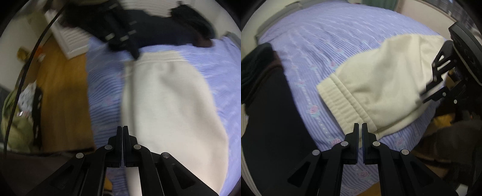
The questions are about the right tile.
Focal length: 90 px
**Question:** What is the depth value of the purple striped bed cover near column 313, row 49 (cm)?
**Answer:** Roughly 28.2 cm.

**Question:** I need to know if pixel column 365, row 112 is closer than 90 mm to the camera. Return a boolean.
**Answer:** False

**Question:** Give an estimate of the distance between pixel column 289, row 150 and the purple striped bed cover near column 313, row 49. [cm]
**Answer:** Roughly 33.6 cm.

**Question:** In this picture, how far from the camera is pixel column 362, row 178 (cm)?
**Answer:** Roughly 16.1 cm.

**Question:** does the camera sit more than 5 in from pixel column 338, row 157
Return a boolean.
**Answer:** False

